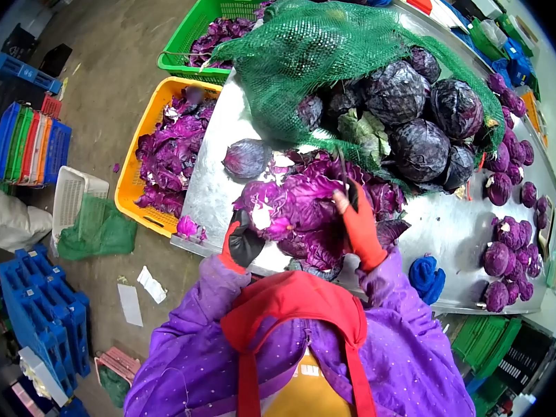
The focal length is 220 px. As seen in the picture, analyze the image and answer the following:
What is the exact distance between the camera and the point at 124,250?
1123 mm

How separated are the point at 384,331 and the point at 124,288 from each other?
1549 mm

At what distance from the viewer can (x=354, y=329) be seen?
0.242m

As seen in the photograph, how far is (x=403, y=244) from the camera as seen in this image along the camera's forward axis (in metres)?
0.494

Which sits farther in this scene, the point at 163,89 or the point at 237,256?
the point at 163,89

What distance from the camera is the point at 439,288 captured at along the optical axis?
1.448 feet

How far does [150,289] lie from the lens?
1167 millimetres

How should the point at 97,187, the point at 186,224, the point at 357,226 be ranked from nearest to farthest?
the point at 357,226 → the point at 186,224 → the point at 97,187

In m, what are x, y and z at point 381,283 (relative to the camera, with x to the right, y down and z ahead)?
(0.172, 0.122, 0.309)

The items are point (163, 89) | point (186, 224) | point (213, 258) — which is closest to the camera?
point (213, 258)

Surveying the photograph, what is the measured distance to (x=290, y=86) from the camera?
330 mm

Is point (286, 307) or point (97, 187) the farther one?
point (97, 187)

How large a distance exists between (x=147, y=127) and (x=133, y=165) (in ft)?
0.540

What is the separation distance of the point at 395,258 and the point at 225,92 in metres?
0.521

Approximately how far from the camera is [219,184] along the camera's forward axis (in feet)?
1.600

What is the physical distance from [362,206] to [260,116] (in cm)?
26.1

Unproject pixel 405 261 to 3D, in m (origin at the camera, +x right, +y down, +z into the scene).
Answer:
(0.351, 0.142, 0.498)

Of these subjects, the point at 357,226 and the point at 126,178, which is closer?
the point at 357,226

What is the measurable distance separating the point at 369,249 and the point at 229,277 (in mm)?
237

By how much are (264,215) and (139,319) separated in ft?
4.685

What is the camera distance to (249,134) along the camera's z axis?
477mm

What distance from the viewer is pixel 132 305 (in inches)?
44.38

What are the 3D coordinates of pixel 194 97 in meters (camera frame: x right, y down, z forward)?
(-0.323, -0.435, 0.712)
